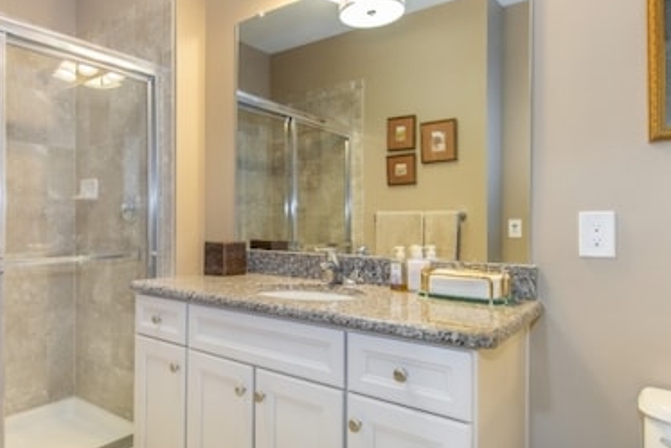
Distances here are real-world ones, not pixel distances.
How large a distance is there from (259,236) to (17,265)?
3.80 ft

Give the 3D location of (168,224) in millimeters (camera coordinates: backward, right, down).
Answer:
(-2130, -808, -1)

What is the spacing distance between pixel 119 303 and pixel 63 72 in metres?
1.28

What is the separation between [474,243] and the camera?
1.60m

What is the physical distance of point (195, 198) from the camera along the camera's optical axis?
7.28ft

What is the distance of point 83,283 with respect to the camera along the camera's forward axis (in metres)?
2.55

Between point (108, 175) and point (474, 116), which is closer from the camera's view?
point (474, 116)

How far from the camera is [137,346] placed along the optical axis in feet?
5.52

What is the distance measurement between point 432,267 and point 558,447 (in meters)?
0.61

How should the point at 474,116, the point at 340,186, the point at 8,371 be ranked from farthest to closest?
the point at 8,371 → the point at 340,186 → the point at 474,116

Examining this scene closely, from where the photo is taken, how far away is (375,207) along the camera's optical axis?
1809mm

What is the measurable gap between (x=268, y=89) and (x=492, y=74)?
957 millimetres

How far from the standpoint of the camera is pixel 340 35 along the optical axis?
189cm

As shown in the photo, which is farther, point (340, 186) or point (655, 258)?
point (340, 186)

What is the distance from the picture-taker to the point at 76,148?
2.52 metres

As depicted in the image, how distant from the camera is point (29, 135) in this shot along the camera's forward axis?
232cm

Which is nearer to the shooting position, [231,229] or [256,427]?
[256,427]

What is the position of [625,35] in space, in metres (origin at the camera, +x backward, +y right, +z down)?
(-1.38, 0.76, -0.51)

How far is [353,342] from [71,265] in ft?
6.84

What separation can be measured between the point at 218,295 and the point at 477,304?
0.76 meters

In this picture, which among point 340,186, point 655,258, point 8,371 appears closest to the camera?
point 655,258

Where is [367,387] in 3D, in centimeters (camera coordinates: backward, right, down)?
(-120, 7, 40)

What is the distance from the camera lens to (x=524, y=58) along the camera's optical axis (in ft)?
4.98
